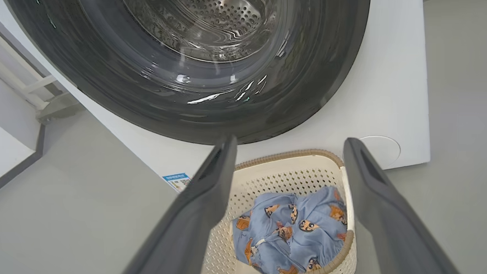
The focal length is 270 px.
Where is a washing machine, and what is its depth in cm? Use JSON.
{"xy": [219, 17], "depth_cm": 41.5}
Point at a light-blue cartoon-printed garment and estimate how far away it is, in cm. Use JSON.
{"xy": [307, 234], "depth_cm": 39.4}
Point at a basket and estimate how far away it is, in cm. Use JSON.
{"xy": [297, 171], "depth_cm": 52.3}
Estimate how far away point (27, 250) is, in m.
0.77
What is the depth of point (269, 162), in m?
0.53
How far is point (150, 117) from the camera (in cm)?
44.7
